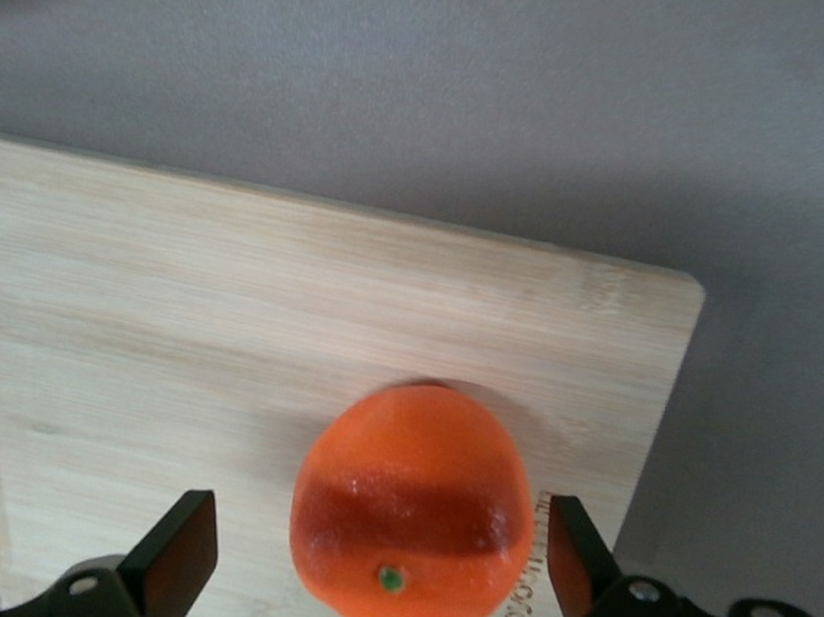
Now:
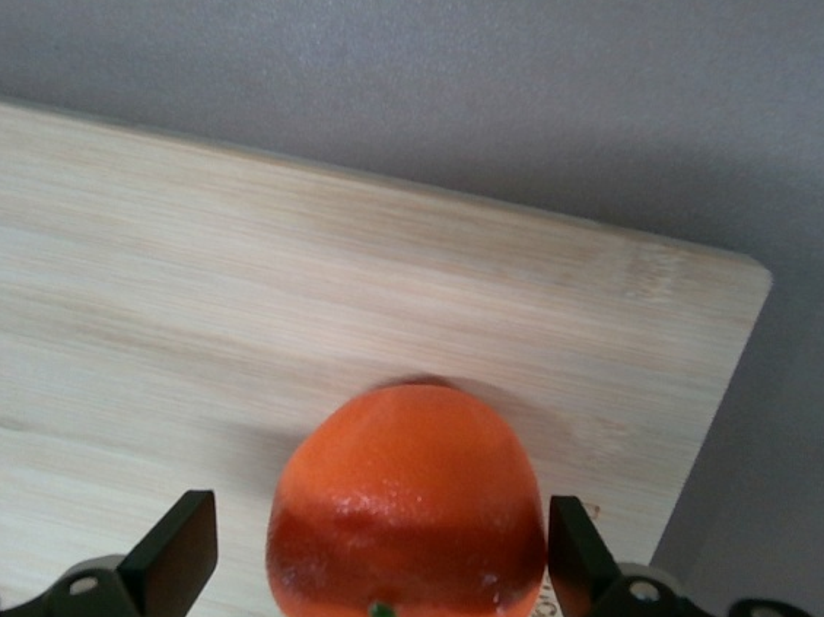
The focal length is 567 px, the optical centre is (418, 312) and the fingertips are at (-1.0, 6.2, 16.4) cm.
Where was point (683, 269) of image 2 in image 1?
[628, 285]
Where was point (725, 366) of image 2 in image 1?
[669, 369]
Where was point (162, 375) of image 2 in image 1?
[180, 382]
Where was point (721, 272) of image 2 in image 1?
[660, 287]
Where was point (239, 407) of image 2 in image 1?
[247, 410]
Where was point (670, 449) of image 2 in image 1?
[625, 444]
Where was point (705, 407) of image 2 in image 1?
[654, 406]
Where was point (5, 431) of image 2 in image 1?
[39, 434]
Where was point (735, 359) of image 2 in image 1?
[678, 363]
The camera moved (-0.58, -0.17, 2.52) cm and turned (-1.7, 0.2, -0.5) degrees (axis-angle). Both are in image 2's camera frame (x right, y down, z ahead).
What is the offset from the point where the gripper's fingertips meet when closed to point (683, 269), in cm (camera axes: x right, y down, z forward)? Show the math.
In image 1: (628, 285)
Lens distortion: small
Without the rotation = (628, 285) rotated by (1.7, -0.2, 0.5) degrees = (626, 270)
Shift in x = 626 - 683 = -57 px
Pixels from centre = 626 - 418 = 208 px
Depth = (focal length * move right - pixels from centre * move ahead) / shift = (567 * (-0.58) - 208 * 2.52) / (-57) = (-328.86 - 524.16) / (-57) = -853.02 / (-57) = 15.0 cm
Right of the camera = (x - centre x) * depth / focal length = (683 - 418) * 15.0 / 567 = 7.0 cm
Down from the camera = (y - centre y) * depth / focal length = (269 - 312) * 15.0 / 567 = -1.1 cm
From the fingertips = (right, down, depth) - fingertips = (7.0, -1.1, 15.0) - (-1.0, 6.2, 16.4) = (8.0, -7.3, -1.4) cm
Would the fingertips close on that exact spot? no
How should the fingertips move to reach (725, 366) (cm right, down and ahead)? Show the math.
In image 1: (669, 369)
Lens distortion: small
Without the rotation = (669, 369) rotated by (1.7, -0.2, 0.5) degrees = (666, 354)
Shift in x = 666 - 725 = -59 px
Pixels from centre = 666 - 418 = 248 px
Depth = (focal length * move right - pixels from centre * move ahead) / shift = (567 * (-0.58) - 248 * 2.52) / (-59) = (-328.86 - 624.96) / (-59) = -953.82 / (-59) = 16.2 cm
Right of the camera = (x - centre x) * depth / focal length = (725 - 418) * 16.2 / 567 = 8.8 cm
Down from the camera = (y - centre y) * depth / focal length = (366 - 312) * 16.2 / 567 = 1.5 cm
From the fingertips = (right, down, depth) - fingertips = (8.8, 1.5, 16.2) - (-1.0, 6.2, 16.4) = (9.8, -4.7, -0.2) cm
Would the fingertips close on that exact spot? no
